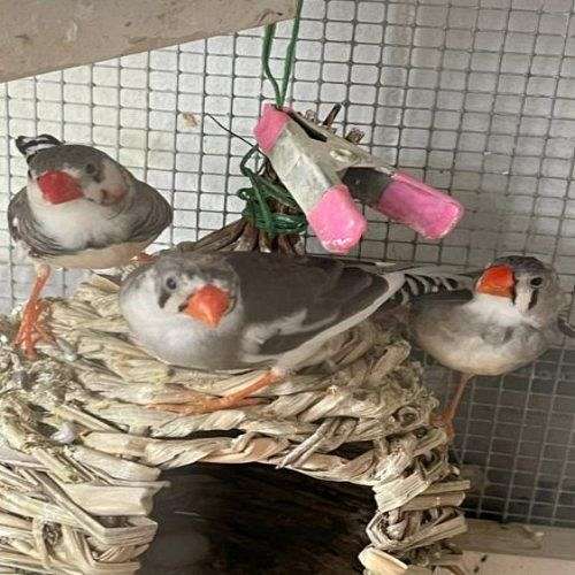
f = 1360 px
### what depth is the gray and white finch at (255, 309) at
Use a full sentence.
The estimated depth of the gray and white finch at (255, 309) from the camera is 15.1 in.

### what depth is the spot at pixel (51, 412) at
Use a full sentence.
The estimated depth of the spot at pixel (51, 412) from the camera is 15.1 in.

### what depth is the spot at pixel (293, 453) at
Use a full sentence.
The estimated depth of the spot at pixel (293, 453) from the camera is 14.8 in.

